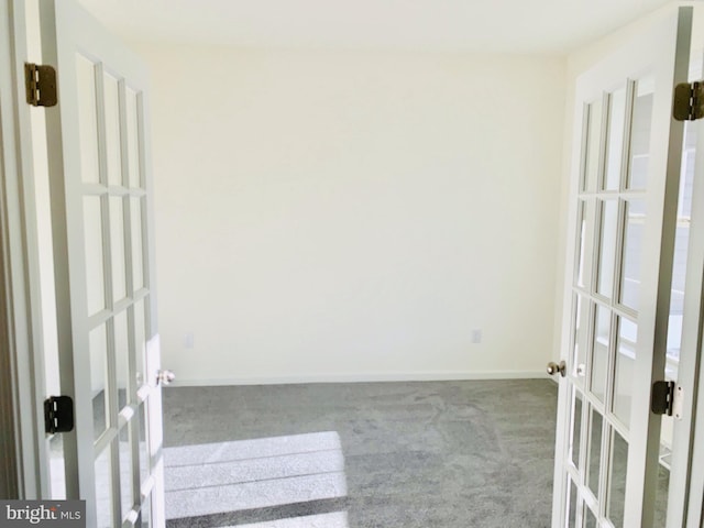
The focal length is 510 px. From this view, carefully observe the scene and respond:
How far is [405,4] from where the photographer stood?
2.90 m

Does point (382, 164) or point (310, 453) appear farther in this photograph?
point (382, 164)

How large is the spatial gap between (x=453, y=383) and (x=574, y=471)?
235 centimetres

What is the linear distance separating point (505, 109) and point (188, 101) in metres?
2.44

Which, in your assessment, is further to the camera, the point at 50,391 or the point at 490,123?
the point at 490,123

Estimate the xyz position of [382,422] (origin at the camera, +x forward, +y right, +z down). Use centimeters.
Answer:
(342, 20, 107)

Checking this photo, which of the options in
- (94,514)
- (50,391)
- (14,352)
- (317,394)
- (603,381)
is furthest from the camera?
(317,394)

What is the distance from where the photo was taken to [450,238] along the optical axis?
13.5 ft

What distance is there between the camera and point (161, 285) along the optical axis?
396 cm

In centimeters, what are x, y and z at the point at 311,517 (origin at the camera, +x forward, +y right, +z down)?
(240, -19, 120)

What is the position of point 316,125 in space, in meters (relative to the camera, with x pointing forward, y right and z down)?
(3.92, -0.28, -1.06)

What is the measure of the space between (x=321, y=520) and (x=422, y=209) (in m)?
2.46

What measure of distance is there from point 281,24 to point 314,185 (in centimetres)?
117

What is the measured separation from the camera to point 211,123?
385cm

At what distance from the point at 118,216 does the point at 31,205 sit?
1.68 ft

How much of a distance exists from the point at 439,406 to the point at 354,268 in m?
1.23

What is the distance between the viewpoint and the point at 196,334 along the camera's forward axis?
13.3 feet

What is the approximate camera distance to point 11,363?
1.02 metres

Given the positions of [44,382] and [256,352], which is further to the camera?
[256,352]

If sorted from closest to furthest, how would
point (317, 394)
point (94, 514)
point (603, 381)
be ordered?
point (94, 514), point (603, 381), point (317, 394)

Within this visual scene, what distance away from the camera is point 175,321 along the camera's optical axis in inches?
158

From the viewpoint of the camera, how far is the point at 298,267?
13.3 feet

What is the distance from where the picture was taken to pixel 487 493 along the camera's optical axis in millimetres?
2600
